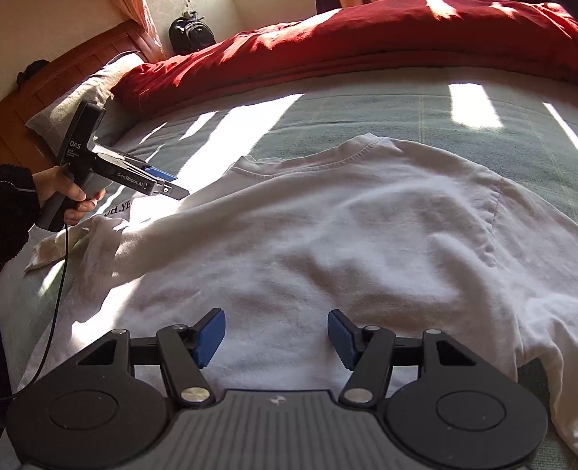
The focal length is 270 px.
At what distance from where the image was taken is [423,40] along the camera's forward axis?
40.9 centimetres

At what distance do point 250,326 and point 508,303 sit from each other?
0.17 m

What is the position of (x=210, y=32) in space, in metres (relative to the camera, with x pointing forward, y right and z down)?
(1.490, -0.523, -1.426)

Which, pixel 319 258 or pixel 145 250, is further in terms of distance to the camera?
pixel 145 250

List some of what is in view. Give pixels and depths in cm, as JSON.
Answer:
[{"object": "bed", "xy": [361, 107], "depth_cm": 37.0}, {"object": "white T-shirt", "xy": [324, 226], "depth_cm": 22.0}]

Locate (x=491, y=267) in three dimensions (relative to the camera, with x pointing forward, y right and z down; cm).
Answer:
(14.2, 13.0, 1.8)

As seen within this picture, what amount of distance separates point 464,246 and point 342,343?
0.12m

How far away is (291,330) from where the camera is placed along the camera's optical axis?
0.551 ft

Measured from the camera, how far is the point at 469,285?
0.14 meters

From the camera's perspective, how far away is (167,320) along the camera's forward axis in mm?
207

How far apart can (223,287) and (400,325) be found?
0.14m

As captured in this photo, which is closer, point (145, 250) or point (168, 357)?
point (168, 357)

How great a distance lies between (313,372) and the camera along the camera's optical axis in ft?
0.47

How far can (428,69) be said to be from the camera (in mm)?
420

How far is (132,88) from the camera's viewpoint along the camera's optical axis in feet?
3.04

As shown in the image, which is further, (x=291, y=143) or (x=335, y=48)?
(x=335, y=48)

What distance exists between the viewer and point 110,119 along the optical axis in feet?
3.10

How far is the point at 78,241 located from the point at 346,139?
0.46 meters
